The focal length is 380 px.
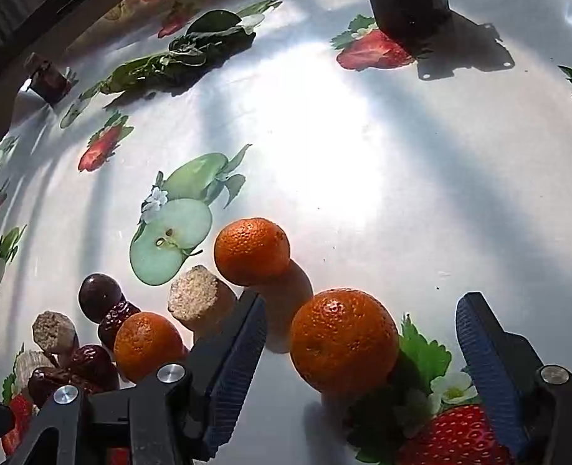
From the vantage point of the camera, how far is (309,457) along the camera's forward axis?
0.12m

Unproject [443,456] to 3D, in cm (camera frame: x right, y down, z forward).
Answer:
(4.6, 7.3, 9.9)

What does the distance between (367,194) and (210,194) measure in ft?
0.31

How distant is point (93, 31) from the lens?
55.8cm

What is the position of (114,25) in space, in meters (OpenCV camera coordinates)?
(-0.312, -0.336, 0.540)

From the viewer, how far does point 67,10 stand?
3.467ft

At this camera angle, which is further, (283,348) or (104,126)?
(104,126)

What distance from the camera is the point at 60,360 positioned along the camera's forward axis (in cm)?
19.6

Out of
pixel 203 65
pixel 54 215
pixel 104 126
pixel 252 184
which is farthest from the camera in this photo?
pixel 104 126

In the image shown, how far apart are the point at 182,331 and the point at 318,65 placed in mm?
194

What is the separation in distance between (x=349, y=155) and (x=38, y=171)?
39.7cm

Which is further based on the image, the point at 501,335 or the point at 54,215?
the point at 54,215

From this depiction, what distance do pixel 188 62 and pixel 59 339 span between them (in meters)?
0.25

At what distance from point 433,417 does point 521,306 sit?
0.161 feet

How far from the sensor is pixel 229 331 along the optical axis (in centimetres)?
10.2

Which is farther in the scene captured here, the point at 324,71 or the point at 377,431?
the point at 324,71

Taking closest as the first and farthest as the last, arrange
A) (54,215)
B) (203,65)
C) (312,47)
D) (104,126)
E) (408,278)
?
(408,278) → (312,47) → (54,215) → (203,65) → (104,126)

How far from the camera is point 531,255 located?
120 mm

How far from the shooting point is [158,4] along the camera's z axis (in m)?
0.50

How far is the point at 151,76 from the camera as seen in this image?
364 millimetres

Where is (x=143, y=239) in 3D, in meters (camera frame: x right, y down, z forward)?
(-0.088, 0.006, 0.223)

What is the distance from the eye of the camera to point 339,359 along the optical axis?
0.11 meters

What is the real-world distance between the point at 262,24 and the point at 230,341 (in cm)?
33.1
